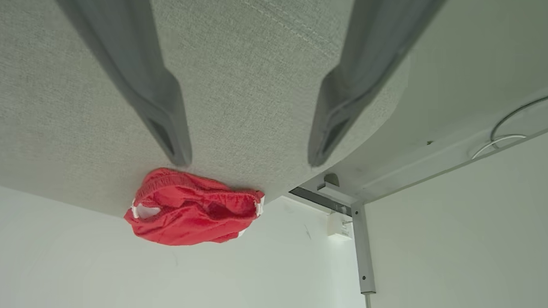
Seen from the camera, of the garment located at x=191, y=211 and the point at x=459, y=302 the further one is the point at x=459, y=302.
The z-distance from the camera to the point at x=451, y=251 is seventy-five centimetres.
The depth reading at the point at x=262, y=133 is thirty-one centimetres.
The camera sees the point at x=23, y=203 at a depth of fifty-seven centimetres.
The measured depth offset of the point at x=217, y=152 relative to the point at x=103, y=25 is twenty-seven centimetres.
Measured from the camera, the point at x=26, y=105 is twenty-five centimetres away.
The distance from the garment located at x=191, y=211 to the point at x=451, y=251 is sixty-eight centimetres.
